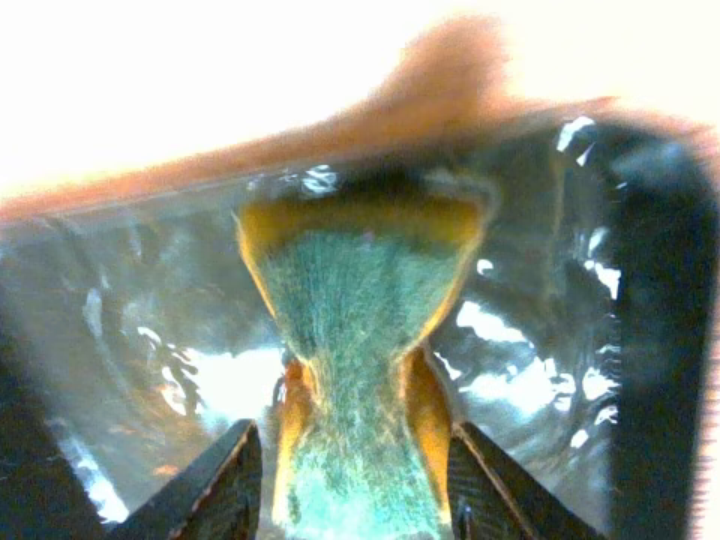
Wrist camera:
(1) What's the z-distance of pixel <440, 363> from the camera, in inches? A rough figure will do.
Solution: Roughly 6 in from the viewpoint.
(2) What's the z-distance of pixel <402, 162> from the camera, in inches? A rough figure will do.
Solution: Roughly 5 in from the viewpoint.
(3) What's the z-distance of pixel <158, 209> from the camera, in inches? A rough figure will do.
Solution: Roughly 5 in from the viewpoint.
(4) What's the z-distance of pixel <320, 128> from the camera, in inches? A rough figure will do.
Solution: Roughly 5 in from the viewpoint.
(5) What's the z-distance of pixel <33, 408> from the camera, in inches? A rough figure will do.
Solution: Roughly 6 in from the viewpoint.
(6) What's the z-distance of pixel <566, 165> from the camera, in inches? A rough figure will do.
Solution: Roughly 5 in from the viewpoint.
